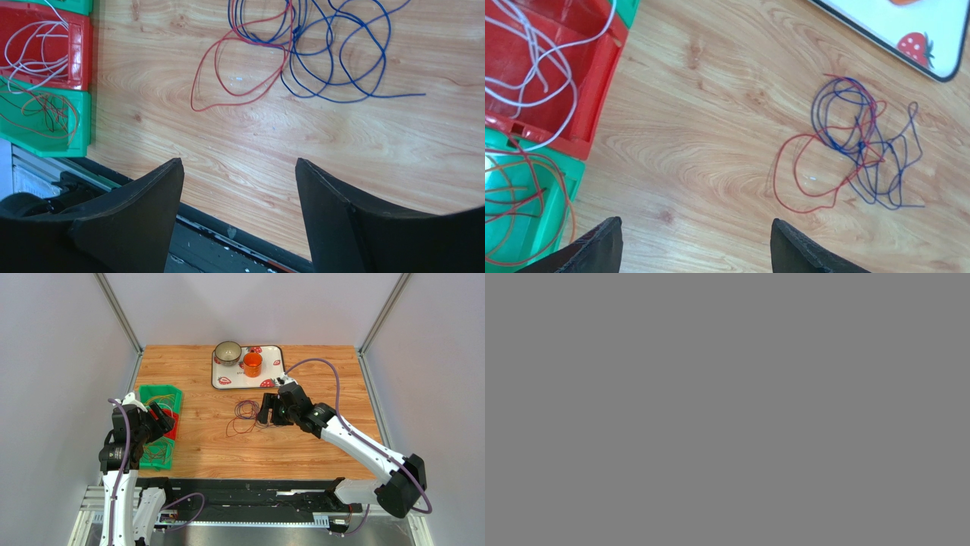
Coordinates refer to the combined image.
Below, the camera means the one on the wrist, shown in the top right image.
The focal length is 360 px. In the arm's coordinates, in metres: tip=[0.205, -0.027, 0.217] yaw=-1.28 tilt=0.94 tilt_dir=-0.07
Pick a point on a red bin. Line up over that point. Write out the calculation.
Red bin: at (602, 77)
Where the gripper would land: (599, 196)
Offset right in the image ≈ -0.005 m
Offset up in the image ≈ 0.102 m
Image right, in the arm's axes = (cos(yaw), sin(yaw)) = (cos(-1.28), sin(-1.28)) = (0.287, -0.958)
Image up, in the arm's axes = (-sin(yaw), cos(yaw)) = (0.958, 0.287)
Move = offset right × image right + offset up × image up = -0.005 × (0.287, -0.958) + 0.102 × (0.958, 0.287) = (0.096, 0.034) m
Goal = tip + move = (0.205, -0.027) + (0.096, 0.034) = (0.301, 0.007) m
Length of the move = √(0.096² + 0.034²) = 0.102 m
Lined up before the move (within 0.02 m)? 0.102 ≥ 0.02, so no
